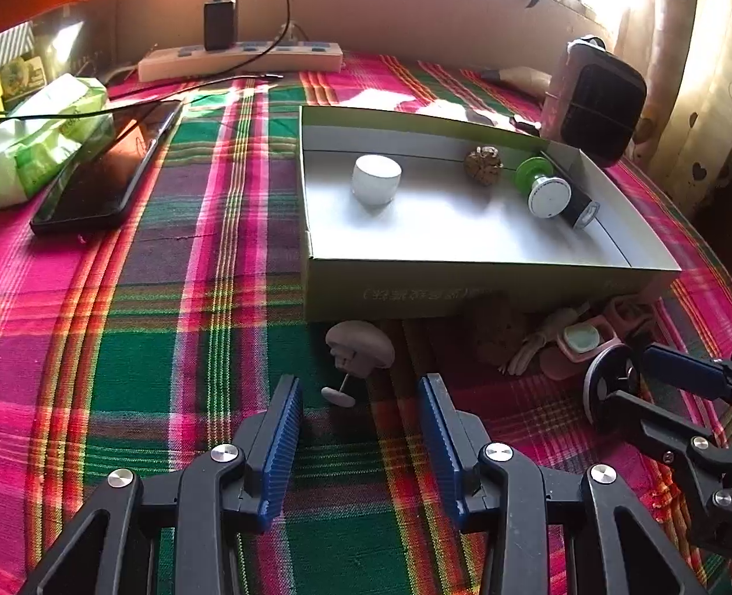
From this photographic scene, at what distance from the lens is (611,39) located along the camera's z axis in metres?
0.458

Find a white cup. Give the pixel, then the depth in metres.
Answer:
[376,179], 0.188 metres

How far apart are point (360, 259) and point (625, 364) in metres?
0.131

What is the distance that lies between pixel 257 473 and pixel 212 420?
0.052 metres

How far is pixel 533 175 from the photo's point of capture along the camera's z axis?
0.224 metres

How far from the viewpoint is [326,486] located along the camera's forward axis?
10.8 centimetres

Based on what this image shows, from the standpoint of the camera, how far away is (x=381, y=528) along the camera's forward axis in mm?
101

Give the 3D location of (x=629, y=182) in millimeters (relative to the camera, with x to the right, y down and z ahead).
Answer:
(334, -144, 347)

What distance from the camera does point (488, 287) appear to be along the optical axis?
142 millimetres

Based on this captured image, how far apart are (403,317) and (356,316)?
0.020 meters

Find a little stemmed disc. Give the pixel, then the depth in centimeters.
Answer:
[340, 395], 11.9 centimeters

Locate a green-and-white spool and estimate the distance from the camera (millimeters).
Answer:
[541, 185], 206 millimeters

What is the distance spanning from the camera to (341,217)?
188mm

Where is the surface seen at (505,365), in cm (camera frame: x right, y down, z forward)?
(5.9, 2.9, 14.3)

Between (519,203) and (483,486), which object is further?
(519,203)

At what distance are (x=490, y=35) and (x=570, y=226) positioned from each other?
46.8cm

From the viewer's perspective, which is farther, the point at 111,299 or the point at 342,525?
the point at 111,299

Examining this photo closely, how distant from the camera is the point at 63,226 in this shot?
14.7 centimetres

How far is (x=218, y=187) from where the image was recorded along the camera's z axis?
0.195m

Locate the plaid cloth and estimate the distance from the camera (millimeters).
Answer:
(127, 351), 122 millimeters

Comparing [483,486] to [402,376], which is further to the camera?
[402,376]
